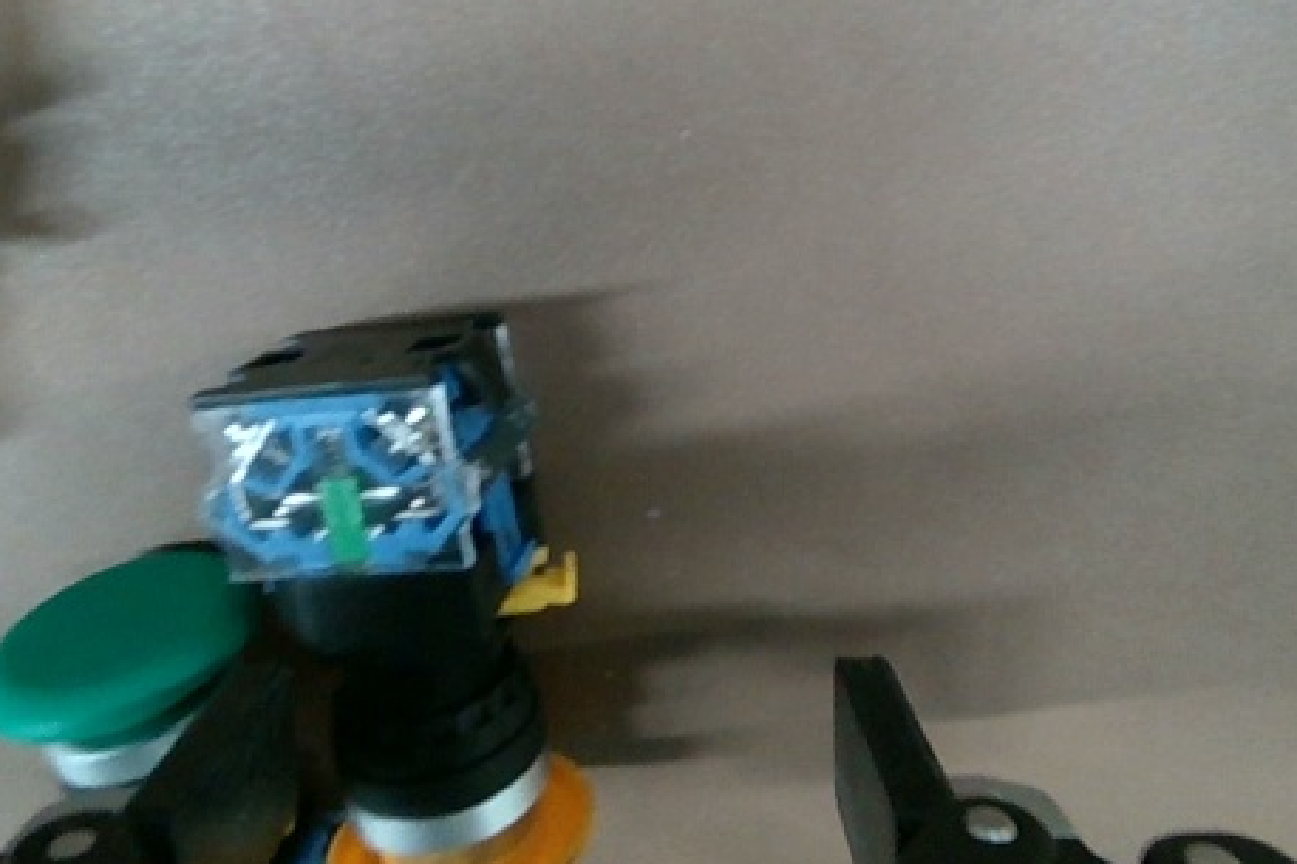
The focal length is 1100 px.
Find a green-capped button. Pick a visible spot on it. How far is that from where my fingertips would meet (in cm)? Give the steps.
Where the fingertips would meet: pixel (563, 695), depth ≈ 16.4 cm
Green-capped button: pixel (106, 661), depth ≈ 14.5 cm
Forward = object depth − fingertip depth = 14.5 − 16.4 = -1.9 cm
Right of the fingertips ≈ -6.0 cm
Down from the fingertips ≈ -1.1 cm
Total distance = √(forward² + right² + down²) = √((-1.9)² + (-6.0)² + (-1.1)²) = 6.4 cm
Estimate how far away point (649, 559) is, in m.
0.162
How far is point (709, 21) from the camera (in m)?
0.138
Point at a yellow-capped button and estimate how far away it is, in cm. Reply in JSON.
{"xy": [389, 601], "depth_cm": 13.7}
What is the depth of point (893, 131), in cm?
13.8
